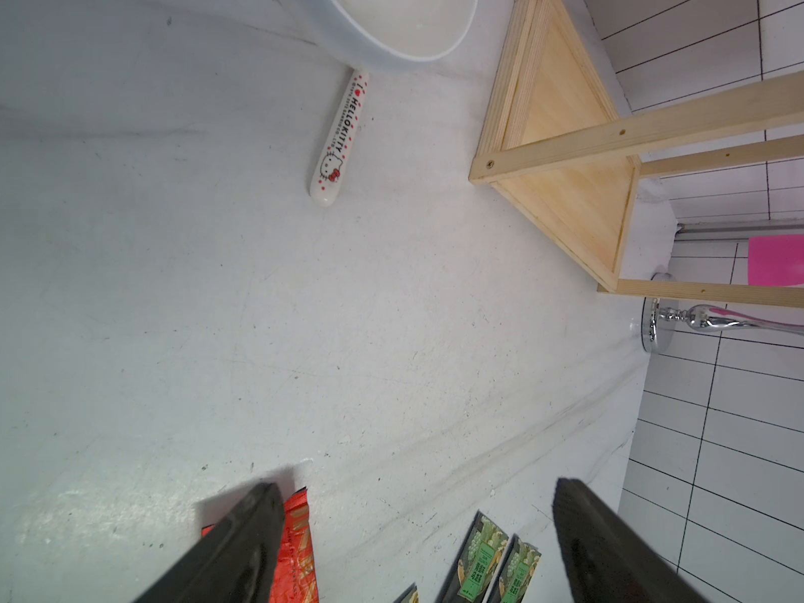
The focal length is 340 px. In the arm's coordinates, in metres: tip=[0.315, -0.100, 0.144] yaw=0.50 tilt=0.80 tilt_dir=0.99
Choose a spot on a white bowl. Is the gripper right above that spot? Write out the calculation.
White bowl: at (427, 34)
Where the gripper would land: (254, 377)
Error right in the picture ≈ 0.084 m
Error up in the picture ≈ 0.175 m
Picture right, in the arm's axes = (cos(yaw), sin(yaw)) = (cos(0.50), sin(0.50)) = (0.878, 0.479)
Picture up, in the arm's axes = (-sin(yaw), cos(yaw)) = (-0.479, 0.878)
Move = error right × picture right + error up × picture up = 0.084 × (0.878, 0.479) + 0.175 × (-0.479, 0.878) = (-0.010, 0.194) m
New position = tip + move = (0.315, -0.100) + (-0.010, 0.194) = (0.305, 0.094) m
Distance to move = √((-0.010)² + 0.194²) = 0.194 m
Lined up (within 0.02 m)? 0.194 ≥ 0.02, so no
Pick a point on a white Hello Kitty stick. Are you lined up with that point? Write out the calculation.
White Hello Kitty stick: at (329, 168)
Where the gripper would land: (254, 377)
Error right in the picture ≈ 0.045 m
Error up in the picture ≈ 0.110 m
Picture right, in the arm's axes = (cos(yaw), sin(yaw)) = (cos(0.50), sin(0.50)) = (0.878, 0.479)
Picture up, in the arm's axes = (-sin(yaw), cos(yaw)) = (-0.479, 0.878)
Move = error right × picture right + error up × picture up = 0.045 × (0.878, 0.479) + 0.110 × (-0.479, 0.878) = (-0.013, 0.118) m
New position = tip + move = (0.315, -0.100) + (-0.013, 0.118) = (0.302, 0.018) m
Distance to move = √((-0.013)² + 0.118²) = 0.119 m
Lined up (within 0.02 m)? 0.119 ≥ 0.02, so no
